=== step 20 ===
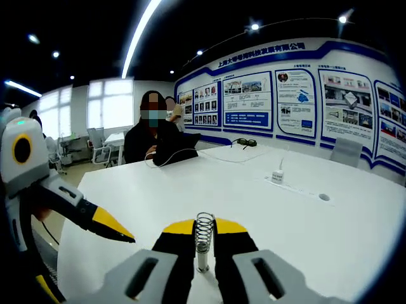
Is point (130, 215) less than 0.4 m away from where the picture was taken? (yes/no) yes
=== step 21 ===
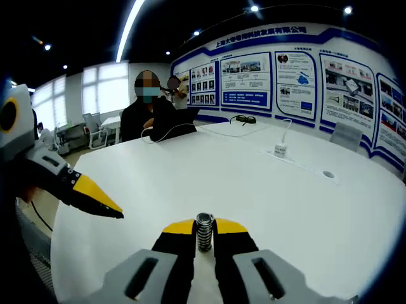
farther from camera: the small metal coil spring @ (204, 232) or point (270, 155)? Point (270, 155), it's more distant.
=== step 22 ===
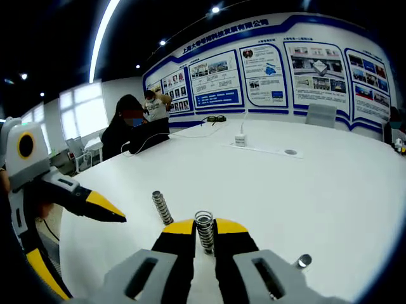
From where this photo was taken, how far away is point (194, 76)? Maybe 2.53 m.
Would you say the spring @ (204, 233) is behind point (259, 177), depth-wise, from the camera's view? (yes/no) no
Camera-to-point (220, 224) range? Somewhere near 0.09 m.
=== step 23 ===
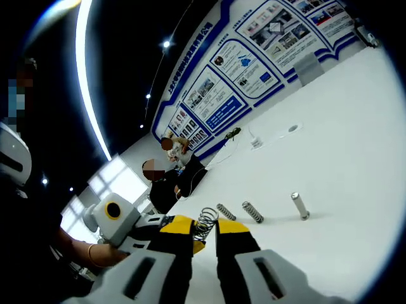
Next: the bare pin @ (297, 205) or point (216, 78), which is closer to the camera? That would be the bare pin @ (297, 205).
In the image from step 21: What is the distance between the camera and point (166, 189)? Around 0.24 m.
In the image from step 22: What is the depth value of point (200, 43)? Looks like 2.04 m.
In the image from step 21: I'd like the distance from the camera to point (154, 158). The depth is 0.37 m.
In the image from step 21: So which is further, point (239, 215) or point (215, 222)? Point (239, 215), it's more distant.
